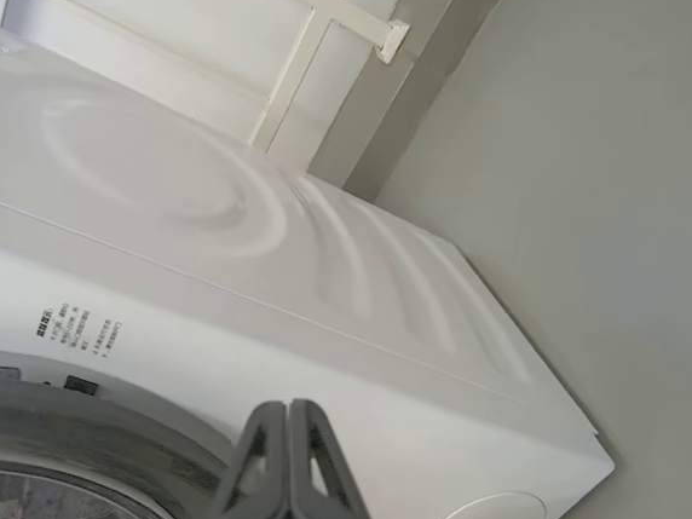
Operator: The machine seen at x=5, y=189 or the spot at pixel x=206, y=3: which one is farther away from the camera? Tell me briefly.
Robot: The spot at pixel x=206, y=3.
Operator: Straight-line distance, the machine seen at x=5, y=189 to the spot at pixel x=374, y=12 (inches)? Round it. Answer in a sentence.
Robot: My estimate is 43 in.
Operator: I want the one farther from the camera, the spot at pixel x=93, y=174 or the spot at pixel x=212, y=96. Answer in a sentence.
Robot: The more distant is the spot at pixel x=212, y=96.
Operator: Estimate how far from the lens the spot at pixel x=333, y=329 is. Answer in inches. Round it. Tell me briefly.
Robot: Roughly 18 in from the viewpoint.
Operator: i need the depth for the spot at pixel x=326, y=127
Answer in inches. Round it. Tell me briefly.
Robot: Close to 54 in.
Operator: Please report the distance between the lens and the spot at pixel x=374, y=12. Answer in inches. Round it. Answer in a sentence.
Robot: The camera is 53 in from the spot at pixel x=374, y=12.
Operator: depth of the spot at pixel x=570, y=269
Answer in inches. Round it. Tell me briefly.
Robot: Around 28 in.
